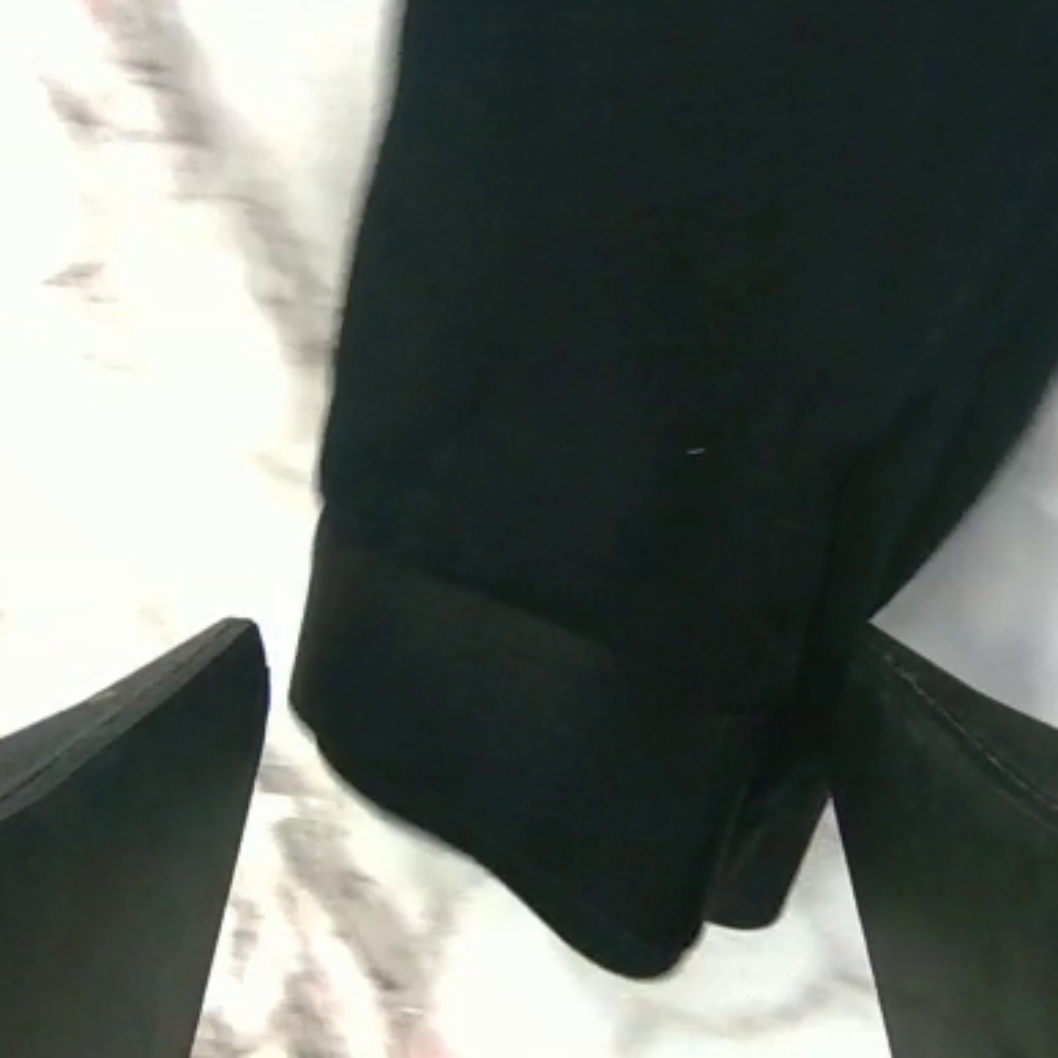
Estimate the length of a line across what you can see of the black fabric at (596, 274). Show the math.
Physical span ≈ 9.7 cm
Endpoints: (369, 189), (1019, 433)
Span in pixels = √((1019 - 369)² + (433 - 189)²) = 694 px
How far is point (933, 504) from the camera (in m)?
0.144
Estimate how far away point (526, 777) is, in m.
0.151
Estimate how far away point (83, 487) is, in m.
0.197
